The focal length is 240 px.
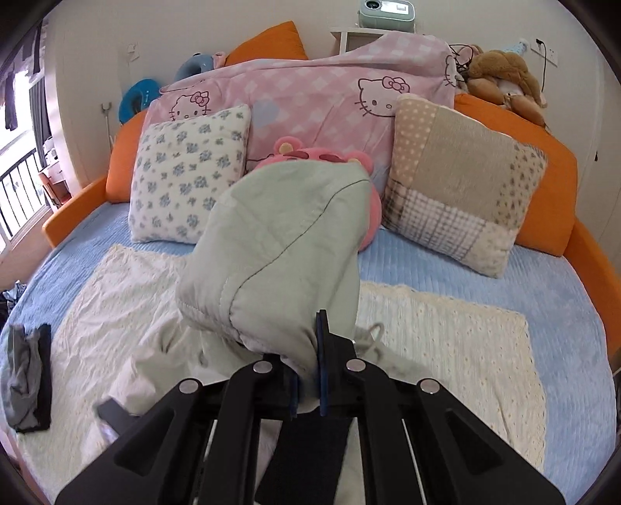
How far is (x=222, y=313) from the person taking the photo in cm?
9.6

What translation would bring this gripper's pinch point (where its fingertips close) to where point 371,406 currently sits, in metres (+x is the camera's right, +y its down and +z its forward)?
(0.017, 0.007, -0.070)

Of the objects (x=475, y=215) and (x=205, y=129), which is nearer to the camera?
(x=475, y=215)

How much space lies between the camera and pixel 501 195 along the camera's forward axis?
1.267ft

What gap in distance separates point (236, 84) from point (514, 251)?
1.017 meters

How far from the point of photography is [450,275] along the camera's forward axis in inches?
20.40

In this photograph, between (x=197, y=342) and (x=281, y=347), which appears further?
(x=197, y=342)

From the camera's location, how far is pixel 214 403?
0.066 m

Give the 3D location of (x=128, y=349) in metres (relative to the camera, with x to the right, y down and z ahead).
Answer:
(-0.382, 0.190, 0.366)

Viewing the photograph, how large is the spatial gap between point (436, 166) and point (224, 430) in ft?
1.819

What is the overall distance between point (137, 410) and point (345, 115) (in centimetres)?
79.1

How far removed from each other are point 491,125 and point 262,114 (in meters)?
0.666

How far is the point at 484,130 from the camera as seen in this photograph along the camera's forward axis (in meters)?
0.371

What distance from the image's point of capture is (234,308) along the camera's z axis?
3.68 inches

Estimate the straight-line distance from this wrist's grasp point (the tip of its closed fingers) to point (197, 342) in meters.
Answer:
0.297

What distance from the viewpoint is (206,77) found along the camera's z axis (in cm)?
61.8

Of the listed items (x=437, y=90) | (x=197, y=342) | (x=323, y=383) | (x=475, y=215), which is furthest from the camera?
(x=437, y=90)

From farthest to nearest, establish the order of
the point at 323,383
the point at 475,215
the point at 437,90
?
the point at 437,90, the point at 475,215, the point at 323,383

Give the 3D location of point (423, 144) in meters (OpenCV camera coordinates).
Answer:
(0.251, -0.255, 0.450)

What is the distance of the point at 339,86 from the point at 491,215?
0.503m

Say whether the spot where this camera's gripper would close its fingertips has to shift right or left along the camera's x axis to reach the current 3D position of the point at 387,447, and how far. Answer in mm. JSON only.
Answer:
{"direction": "right", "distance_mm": 18}

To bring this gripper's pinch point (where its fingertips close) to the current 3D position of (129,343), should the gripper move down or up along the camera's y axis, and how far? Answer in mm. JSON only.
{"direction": "down", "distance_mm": 145}

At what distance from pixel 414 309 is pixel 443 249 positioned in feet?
0.674

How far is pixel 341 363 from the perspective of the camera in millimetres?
83

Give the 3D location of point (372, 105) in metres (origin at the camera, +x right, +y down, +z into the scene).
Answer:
(0.167, -0.411, 0.534)

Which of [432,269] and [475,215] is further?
[432,269]

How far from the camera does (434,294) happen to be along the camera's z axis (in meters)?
0.469
